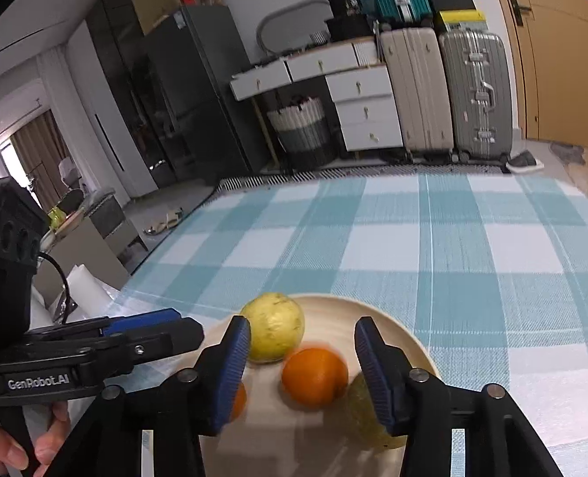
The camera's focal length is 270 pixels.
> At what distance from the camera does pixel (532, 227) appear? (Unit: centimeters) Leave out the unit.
20.5
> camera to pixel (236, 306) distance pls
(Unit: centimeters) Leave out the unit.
26.1
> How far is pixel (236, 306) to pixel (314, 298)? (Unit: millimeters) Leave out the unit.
98
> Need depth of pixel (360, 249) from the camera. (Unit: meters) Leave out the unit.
0.271
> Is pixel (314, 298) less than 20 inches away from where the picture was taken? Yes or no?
Yes
